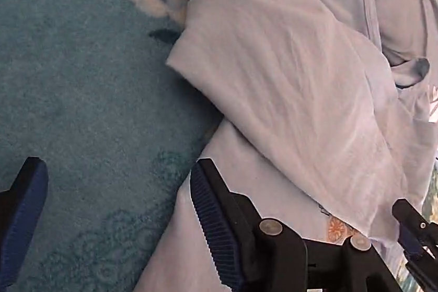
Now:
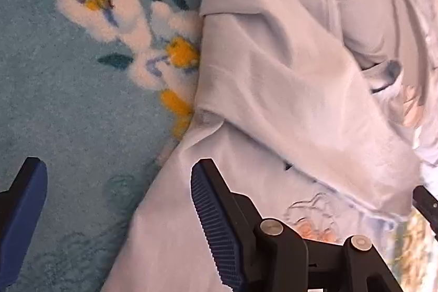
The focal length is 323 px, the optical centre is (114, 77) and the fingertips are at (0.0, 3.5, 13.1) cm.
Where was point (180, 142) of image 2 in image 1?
[223, 122]
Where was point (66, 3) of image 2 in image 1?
out of view
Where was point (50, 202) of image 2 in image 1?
[97, 177]
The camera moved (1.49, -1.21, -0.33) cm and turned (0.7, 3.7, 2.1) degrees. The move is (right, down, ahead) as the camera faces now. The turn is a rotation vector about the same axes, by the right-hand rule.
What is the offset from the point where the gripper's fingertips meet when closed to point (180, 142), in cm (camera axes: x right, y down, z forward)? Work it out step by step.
Match in image 1: (223, 122)
Lens distortion: too large to triangulate
Depth ≈ 17.3 cm
Right of the camera = (x − centre x) × depth / focal length = (180 − 114) × 17.3 / 323 = 3.5 cm
Down from the camera = (y − centre y) × depth / focal length = (142 − 77) × 17.3 / 323 = 3.5 cm
Offset = (right, down, depth) − fingertips = (3.5, 3.5, 17.3) − (0.0, 3.5, 13.1) = (3.5, 0.0, 4.2) cm
Would the fingertips close on that exact spot? no
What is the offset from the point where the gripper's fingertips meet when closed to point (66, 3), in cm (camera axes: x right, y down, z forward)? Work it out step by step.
Match in image 1: out of view, so can't triangulate
Depth ≈ 17.5 cm
Right of the camera = (x − centre x) × depth / focal length = (66 − 114) × 17.5 / 323 = -2.6 cm
Down from the camera = (y − centre y) × depth / focal length = (3 − 77) × 17.5 / 323 = -4.0 cm
Offset = (right, down, depth) − fingertips = (-2.6, -4.0, 17.5) − (0.0, 3.5, 13.1) = (-2.6, -7.5, 4.4) cm
Would the fingertips close on that exact spot? no
